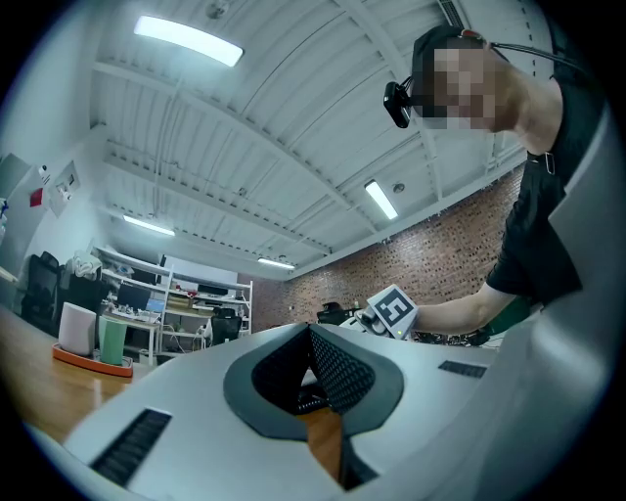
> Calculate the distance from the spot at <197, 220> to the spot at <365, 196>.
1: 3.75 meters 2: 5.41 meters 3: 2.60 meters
1
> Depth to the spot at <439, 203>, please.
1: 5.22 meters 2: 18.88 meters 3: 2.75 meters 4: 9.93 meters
3
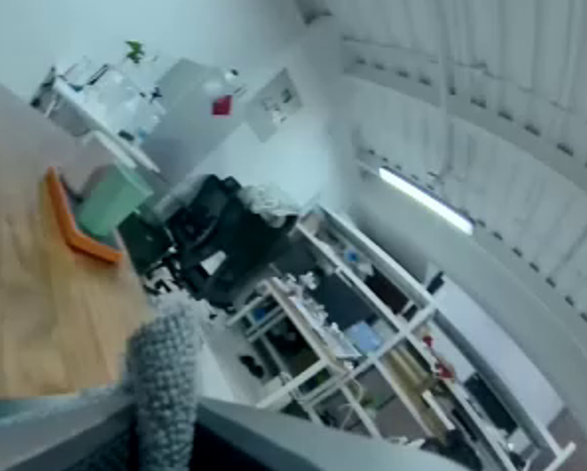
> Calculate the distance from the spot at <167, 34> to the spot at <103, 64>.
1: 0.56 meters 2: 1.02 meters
1
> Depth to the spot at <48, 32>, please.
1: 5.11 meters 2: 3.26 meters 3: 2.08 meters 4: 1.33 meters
4
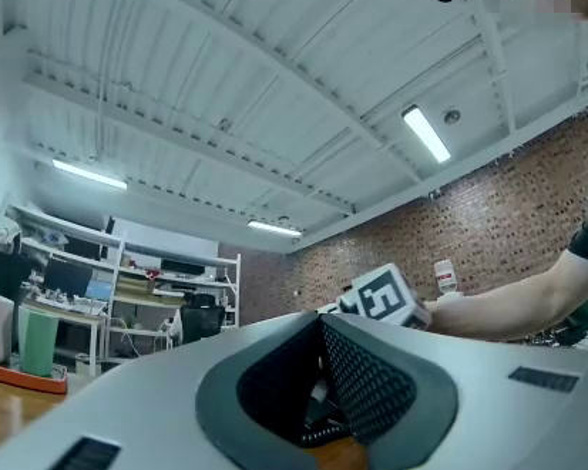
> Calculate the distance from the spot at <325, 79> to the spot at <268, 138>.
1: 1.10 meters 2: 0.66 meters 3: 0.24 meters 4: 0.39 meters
1
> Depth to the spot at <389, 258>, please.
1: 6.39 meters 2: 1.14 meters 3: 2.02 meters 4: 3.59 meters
4
